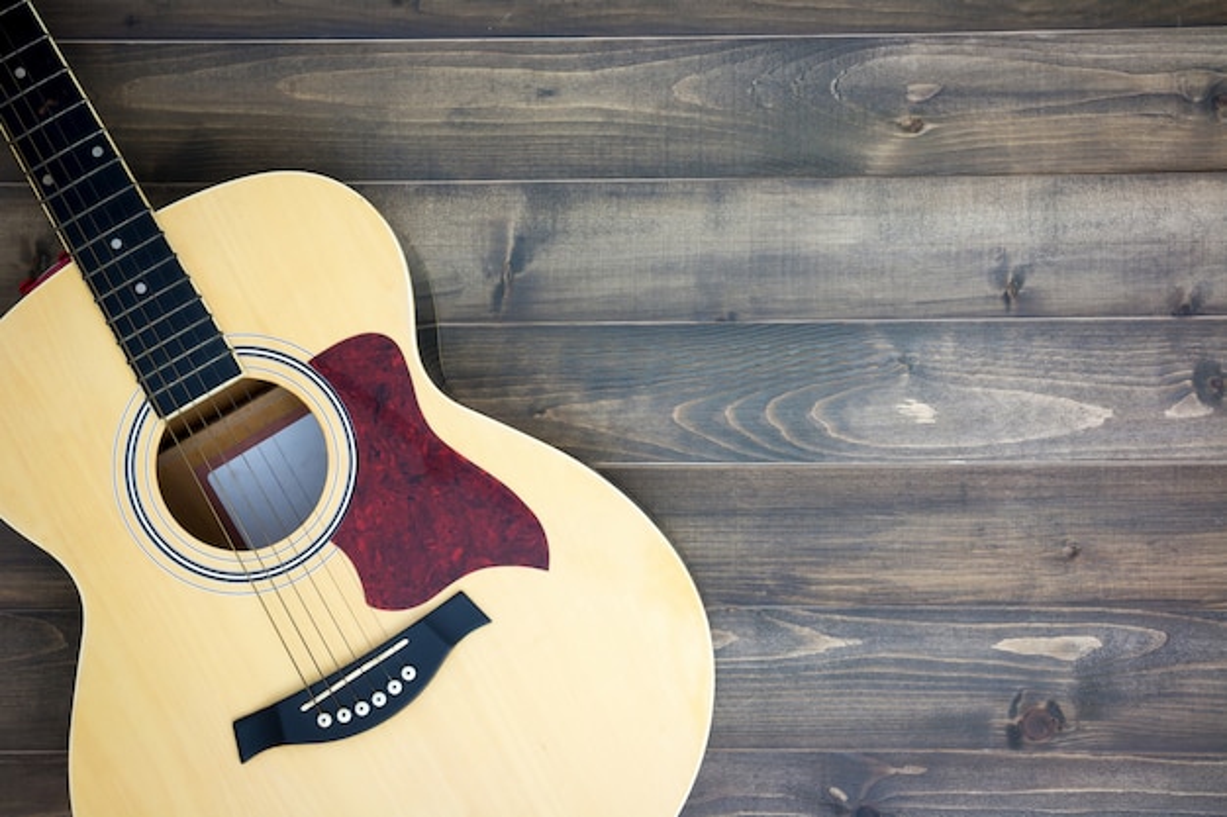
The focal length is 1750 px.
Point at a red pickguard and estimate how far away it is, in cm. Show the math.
Location: (416, 488)
Edges: (340, 343), (463, 575)
Apparent size = sqrt((463 - 340)**2 + (575 - 343)**2) = 263 px
True size ~ 15.6 cm
Distance from the camera = focal length * true size / apparent size = 1750 * 15.6 / 263 = 103.8 cm
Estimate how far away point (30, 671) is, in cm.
117.8
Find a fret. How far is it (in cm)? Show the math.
Location: (159, 324)
Edges: (124, 341), (202, 302)
Apparent size = sqrt((202 - 124)**2 + (341 - 302)**2) = 87 px
True size ~ 5.2 cm
Distance from the camera = focal length * true size / apparent size = 1750 * 5.2 / 87 = 104.6 cm
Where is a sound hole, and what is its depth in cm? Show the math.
Location: (244, 467)
Edges: (175, 516), (312, 416)
Apparent size = sqrt((312 - 175)**2 + (516 - 416)**2) = 170 px
True size ~ 10.3 cm
Distance from the camera = focal length * true size / apparent size = 1750 * 10.3 / 170 = 106.0 cm
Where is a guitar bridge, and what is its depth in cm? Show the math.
Location: (363, 684)
Edges: (240, 757), (485, 614)
Apparent size = sqrt((485 - 240)**2 + (757 - 614)**2) = 284 px
True size ~ 16.7 cm
Distance from the camera = focal length * true size / apparent size = 1750 * 16.7 / 284 = 102.9 cm
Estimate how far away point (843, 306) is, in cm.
116.5
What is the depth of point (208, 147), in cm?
118.1
